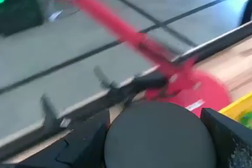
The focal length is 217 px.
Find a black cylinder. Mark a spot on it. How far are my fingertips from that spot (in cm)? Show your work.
Where the fingertips would meet: pixel (158, 118), depth ~ 11.0 cm
Black cylinder: pixel (160, 148), depth ~ 8.2 cm
Forward = object depth - fingertip depth = 8.2 - 11.0 = -2.8 cm
Right of the fingertips ~ -0.2 cm
Down from the fingertips ~ 0.7 cm
Straight-line distance = sqrt(forward**2 + right**2 + down**2) = sqrt((-2.8)**2 + (-0.2)**2 + 0.7**2) = 2.9 cm
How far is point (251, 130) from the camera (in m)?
0.080
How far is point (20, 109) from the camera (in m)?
1.594
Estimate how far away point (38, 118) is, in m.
1.513
